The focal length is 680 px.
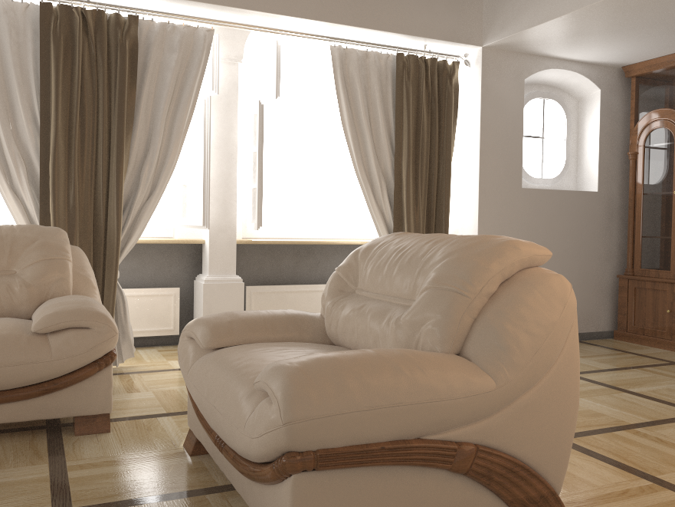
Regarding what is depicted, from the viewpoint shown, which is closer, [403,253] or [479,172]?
[403,253]

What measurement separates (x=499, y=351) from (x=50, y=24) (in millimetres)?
3389

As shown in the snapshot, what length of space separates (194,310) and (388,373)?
3487 millimetres

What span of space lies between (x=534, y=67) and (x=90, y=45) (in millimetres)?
3290

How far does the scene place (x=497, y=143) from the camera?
17.1ft

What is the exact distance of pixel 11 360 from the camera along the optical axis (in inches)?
110

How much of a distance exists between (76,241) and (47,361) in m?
1.36

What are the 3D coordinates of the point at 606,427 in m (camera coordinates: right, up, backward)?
(1.26, -0.81, -3.16)

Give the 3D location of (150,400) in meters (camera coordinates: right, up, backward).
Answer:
(-0.97, -0.76, -3.56)

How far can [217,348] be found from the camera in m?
2.63

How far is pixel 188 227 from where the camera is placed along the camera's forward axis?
16.1 ft

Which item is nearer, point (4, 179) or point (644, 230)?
point (4, 179)

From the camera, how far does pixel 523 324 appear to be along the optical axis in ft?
6.61

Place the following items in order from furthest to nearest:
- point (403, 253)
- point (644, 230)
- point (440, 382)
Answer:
point (644, 230) → point (403, 253) → point (440, 382)

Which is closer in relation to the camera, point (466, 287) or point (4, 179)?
point (466, 287)

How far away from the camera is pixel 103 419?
9.88 feet

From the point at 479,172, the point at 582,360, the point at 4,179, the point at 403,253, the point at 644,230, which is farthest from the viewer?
the point at 644,230

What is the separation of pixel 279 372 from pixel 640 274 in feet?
15.0

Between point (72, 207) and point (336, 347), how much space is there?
2253mm

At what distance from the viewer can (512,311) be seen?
2032 millimetres

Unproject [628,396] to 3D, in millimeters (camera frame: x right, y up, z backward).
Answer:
(1626, -796, -3763)

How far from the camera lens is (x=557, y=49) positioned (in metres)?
5.15

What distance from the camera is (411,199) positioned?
4971 millimetres
